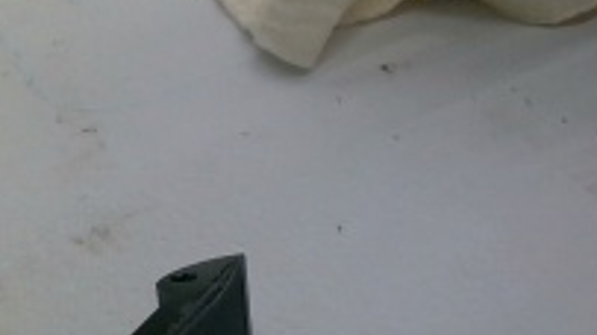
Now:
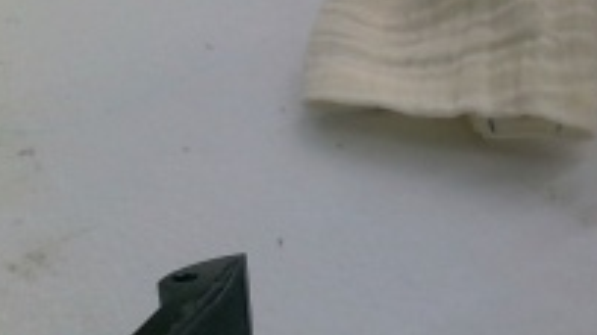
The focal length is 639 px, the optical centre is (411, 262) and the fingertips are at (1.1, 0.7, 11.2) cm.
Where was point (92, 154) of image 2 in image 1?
[153, 134]
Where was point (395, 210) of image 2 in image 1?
[451, 202]
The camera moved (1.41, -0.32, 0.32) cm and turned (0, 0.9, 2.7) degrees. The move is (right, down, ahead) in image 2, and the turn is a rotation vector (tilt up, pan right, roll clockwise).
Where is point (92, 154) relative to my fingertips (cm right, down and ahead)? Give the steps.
Same point in image 1: (153, 134)
Lens distortion: small
With the camera's turn undone = (153, 134) rotated by (0, -0.9, -2.7) degrees = (135, 146)
Shift in x = 135 - 92 = 43 px
Pixels from centre = 135 - 411 = -276 px
Depth = (focal length × move right - pixels from centre × move ahead) / shift = (639 × 1.41 - (-276) × 0.32) / 43 = (900.99 - (-88.32)) / 43 = 989.31 / 43 = 23.0 cm
Right of the camera = (x - centre x) × depth / focal length = (92 - 411) × 23.0 / 639 = -11.5 cm
Down from the camera = (y - centre y) × depth / focal length = (154 - 262) × 23.0 / 639 = -3.9 cm
Offset = (right, down, depth) - fingertips = (-11.5, -3.9, 23.0) - (1.1, 0.7, 11.2) = (-12.6, -4.6, 11.8) cm
Between the fingers? no
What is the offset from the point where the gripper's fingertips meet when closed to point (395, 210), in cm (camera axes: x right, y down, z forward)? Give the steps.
Same point in image 1: (451, 202)
Lens distortion: small
With the camera's turn undone = (451, 202) rotated by (0, -0.9, -2.7) degrees = (438, 200)
Shift in x = 438 - 395 = 43 px
Pixels from centre = 438 - 411 = 27 px
Depth = (focal length × move right - pixels from centre × move ahead) / shift = (639 × 1.41 - 27 × 0.32) / 43 = (900.99 - 8.64) / 43 = 892.35 / 43 = 20.8 cm
Right of the camera = (x - centre x) × depth / focal length = (395 - 411) × 20.8 / 639 = -0.5 cm
Down from the camera = (y - centre y) × depth / focal length = (210 - 262) × 20.8 / 639 = -1.7 cm
Offset = (right, down, depth) - fingertips = (-0.5, -1.7, 20.8) - (1.1, 0.7, 11.2) = (-1.6, -2.4, 9.6) cm
Between the fingers? no
